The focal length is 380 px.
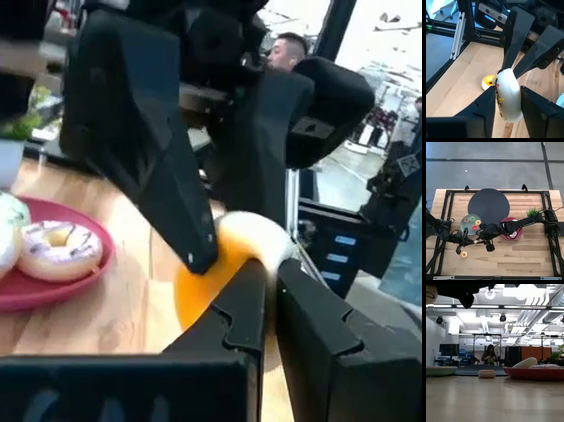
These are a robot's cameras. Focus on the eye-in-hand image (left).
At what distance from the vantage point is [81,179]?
651mm

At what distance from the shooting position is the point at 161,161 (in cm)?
11.8

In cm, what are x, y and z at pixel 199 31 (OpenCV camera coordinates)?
(-0.4, -7.2, 15.3)

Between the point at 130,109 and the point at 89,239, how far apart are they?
290 mm

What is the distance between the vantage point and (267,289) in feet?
0.290

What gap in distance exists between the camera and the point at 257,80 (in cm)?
16.2

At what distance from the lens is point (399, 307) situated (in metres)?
2.377

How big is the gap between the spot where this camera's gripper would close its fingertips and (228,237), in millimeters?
19

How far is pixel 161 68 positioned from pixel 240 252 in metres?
0.068

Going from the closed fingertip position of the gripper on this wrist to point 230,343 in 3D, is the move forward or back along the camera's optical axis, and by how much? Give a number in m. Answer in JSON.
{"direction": "back", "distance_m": 0.048}

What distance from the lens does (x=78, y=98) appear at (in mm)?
135

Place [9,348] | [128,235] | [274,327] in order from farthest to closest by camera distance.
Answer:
[128,235] → [9,348] → [274,327]

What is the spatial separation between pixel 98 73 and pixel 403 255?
2676 mm

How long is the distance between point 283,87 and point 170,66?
0.171 ft

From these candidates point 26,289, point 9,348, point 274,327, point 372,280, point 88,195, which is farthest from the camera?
point 372,280

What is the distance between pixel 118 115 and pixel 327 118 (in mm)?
109

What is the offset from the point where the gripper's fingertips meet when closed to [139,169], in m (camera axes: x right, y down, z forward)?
(-0.042, -0.034, 0.018)

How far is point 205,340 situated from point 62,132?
111 mm

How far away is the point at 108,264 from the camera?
380 millimetres

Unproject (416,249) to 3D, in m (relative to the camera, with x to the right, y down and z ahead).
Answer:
(1.342, 0.248, 2.368)

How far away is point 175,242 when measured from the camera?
0.117m

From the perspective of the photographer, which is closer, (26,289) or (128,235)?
(26,289)

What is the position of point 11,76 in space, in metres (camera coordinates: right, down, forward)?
(-0.072, -0.049, 0.144)

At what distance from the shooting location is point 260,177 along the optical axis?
0.139m

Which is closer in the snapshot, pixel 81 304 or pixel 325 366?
pixel 325 366

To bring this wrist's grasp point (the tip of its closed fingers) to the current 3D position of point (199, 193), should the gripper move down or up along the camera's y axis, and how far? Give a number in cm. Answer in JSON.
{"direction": "up", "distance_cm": 2.5}

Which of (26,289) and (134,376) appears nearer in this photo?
(134,376)
